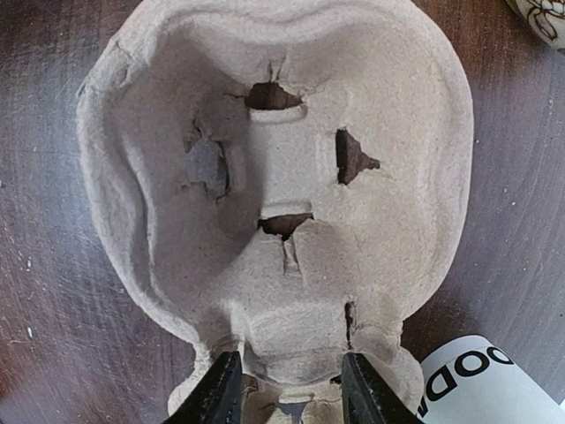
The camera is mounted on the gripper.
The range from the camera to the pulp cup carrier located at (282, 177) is 11.3 centimeters.
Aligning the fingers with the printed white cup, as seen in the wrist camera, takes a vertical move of 3.4 centimeters down.
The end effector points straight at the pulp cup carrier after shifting 0.3 centimeters to the left and 5.2 centimeters up.
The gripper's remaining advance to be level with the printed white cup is 0.5 centimeters.
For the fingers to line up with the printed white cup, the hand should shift 9.1 centimeters to the right.
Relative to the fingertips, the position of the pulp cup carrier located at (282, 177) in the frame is higher.
